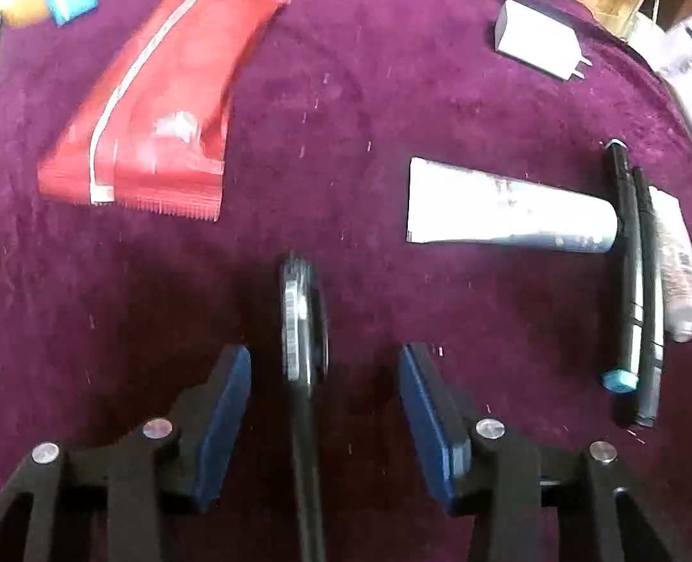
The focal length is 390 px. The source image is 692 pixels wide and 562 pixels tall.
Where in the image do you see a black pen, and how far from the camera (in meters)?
(303, 344), 0.120 meters

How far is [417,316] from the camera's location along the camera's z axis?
0.460 ft

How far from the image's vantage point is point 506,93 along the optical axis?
202mm

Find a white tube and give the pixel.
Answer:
(676, 255)

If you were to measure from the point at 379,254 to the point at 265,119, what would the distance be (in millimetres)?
83

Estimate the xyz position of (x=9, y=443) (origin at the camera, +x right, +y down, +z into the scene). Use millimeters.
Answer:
(-122, 64, 97)

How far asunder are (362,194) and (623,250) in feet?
0.417

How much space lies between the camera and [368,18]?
21.6 cm

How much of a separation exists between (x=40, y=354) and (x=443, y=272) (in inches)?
6.20

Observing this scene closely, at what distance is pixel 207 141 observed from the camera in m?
0.140

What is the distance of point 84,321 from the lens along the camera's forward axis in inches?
4.76

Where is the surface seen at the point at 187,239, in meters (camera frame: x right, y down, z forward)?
(-0.059, -0.015, 0.140)

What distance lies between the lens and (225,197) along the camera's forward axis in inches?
5.87

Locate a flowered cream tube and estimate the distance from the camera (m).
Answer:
(504,216), 0.154 m

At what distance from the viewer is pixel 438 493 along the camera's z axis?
7.3cm

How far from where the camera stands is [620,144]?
7.14 inches

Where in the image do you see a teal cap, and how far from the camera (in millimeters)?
(621, 381), 128 millimeters

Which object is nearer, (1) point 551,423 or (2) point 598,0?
(1) point 551,423

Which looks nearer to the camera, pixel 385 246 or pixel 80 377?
pixel 80 377

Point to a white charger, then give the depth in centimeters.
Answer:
(536, 40), 20.2 centimeters

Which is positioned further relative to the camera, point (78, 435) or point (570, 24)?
point (570, 24)

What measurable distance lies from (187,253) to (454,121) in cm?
14.2

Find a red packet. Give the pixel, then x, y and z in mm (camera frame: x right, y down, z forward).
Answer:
(164, 107), at (-72, -68, 135)
